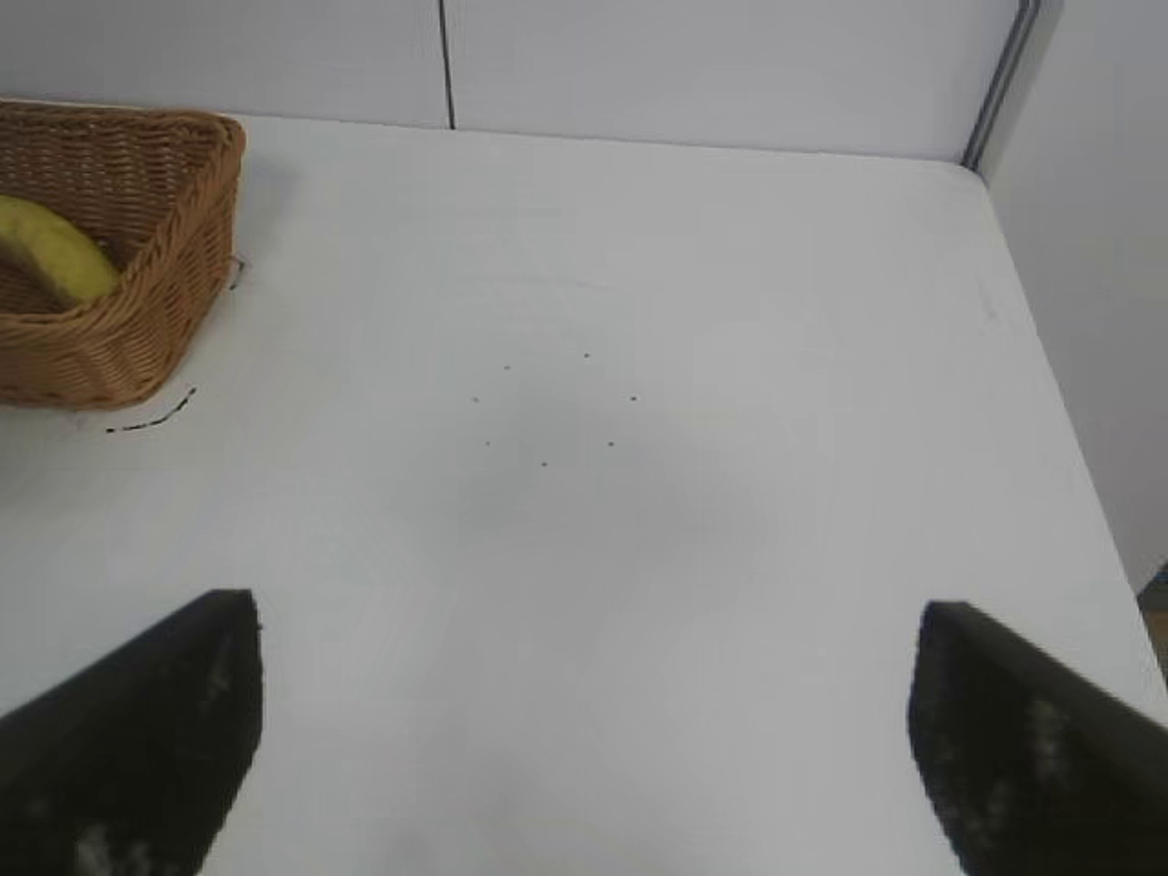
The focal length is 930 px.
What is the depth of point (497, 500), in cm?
45.7
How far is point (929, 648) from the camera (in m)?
0.12
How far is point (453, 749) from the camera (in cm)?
36.6
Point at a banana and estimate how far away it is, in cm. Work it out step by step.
Pixel: (42, 241)
Edge pixels: (32, 274), (70, 225)
Apparent size = √((70 − 32)² + (274 − 225)²) = 62 px
Real size ≈ 3.3 cm
Distance from the camera = focal length × real size / apparent size = 930 × 3.3 / 62 = 49.5 cm
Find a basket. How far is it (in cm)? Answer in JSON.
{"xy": [143, 177], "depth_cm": 55.5}
